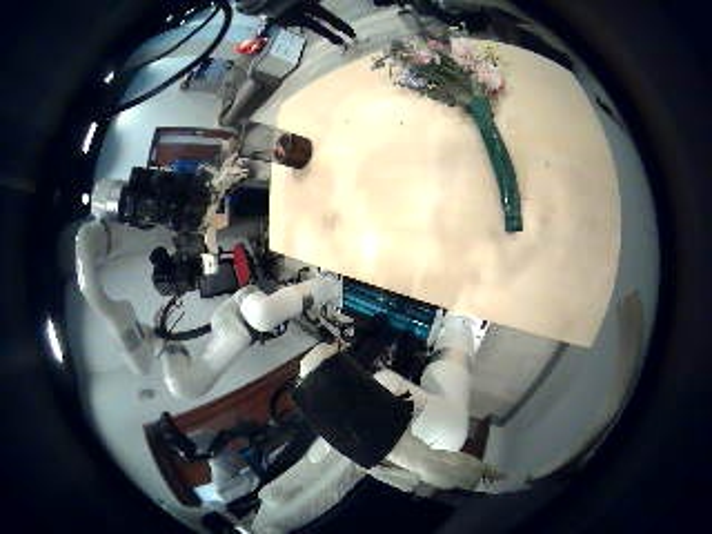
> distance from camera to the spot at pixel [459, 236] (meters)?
about 0.308 meters
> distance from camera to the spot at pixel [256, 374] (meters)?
about 1.252 meters
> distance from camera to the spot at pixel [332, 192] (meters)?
about 0.490 meters
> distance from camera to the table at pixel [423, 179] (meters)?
about 0.327 meters
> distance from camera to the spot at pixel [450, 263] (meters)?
about 0.328 meters
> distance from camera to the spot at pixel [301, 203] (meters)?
about 0.587 meters
